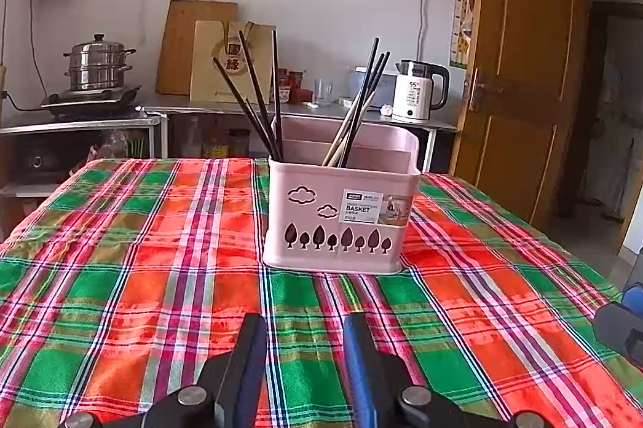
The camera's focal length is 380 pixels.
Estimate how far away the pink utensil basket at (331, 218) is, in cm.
36.9
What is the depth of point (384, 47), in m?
1.636
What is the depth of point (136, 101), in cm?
134.8
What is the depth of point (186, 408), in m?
0.074
